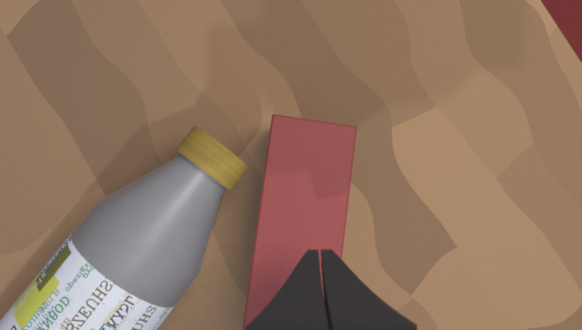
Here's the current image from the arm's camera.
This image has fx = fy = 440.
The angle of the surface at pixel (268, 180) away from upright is 89°.
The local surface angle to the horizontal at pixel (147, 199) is 30°.
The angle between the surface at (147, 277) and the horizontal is 28°.
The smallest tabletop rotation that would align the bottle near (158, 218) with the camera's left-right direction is 53°.
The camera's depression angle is 83°.
